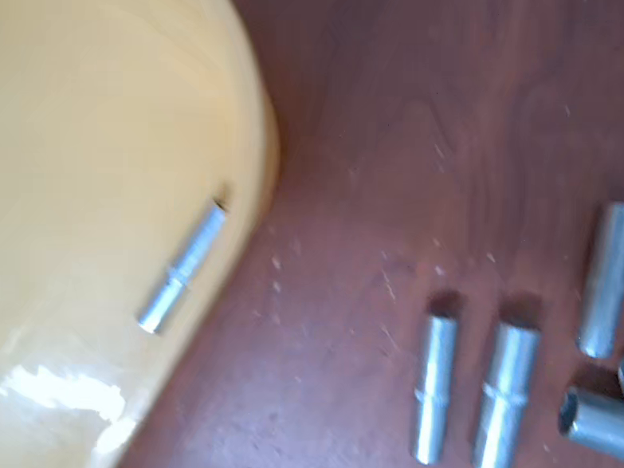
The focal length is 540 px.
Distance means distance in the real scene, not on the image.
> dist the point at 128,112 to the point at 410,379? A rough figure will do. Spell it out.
five inches
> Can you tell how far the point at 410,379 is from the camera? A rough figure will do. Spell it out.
seven inches
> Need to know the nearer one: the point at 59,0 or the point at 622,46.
the point at 622,46
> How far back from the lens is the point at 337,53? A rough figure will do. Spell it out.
seven inches
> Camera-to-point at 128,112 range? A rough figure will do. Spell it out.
seven inches
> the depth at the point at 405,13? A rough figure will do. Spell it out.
seven inches
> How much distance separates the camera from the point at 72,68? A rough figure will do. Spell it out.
eight inches
